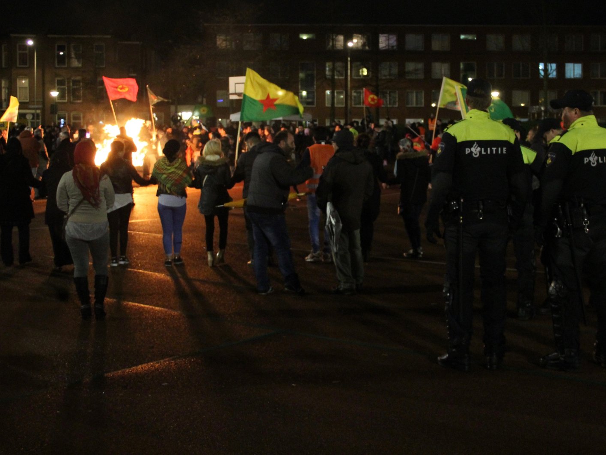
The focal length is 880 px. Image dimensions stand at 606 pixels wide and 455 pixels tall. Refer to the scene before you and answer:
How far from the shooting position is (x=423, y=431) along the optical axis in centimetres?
514

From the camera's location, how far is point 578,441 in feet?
16.3

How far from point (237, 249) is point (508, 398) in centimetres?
779

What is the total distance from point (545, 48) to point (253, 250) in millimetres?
49111

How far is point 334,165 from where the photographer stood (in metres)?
9.48

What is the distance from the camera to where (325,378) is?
6.30m

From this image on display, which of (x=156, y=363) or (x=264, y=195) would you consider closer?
(x=156, y=363)

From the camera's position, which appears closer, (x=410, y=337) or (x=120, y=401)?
(x=120, y=401)

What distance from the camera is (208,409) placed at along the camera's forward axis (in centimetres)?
558

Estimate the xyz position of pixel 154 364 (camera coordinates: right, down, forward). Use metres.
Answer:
(-1.13, 1.05, 6.72)

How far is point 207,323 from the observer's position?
26.8 feet

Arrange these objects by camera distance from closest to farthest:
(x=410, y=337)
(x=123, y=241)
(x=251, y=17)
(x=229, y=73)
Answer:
(x=410, y=337), (x=123, y=241), (x=251, y=17), (x=229, y=73)

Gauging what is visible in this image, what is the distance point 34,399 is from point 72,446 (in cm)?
104

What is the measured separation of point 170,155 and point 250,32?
66.0 meters

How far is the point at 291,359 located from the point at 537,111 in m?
63.0

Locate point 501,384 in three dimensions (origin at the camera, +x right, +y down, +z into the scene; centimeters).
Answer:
(139, 109, 611)

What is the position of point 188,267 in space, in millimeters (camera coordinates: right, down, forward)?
(-1492, 522, 11460)

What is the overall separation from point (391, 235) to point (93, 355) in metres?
8.39

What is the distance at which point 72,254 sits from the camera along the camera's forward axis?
27.8 feet

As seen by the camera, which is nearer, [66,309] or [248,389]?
[248,389]

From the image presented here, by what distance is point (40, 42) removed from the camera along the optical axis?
75.1 meters

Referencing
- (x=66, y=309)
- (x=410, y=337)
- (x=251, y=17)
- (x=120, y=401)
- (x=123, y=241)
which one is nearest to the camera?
(x=120, y=401)

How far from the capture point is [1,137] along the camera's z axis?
2412cm
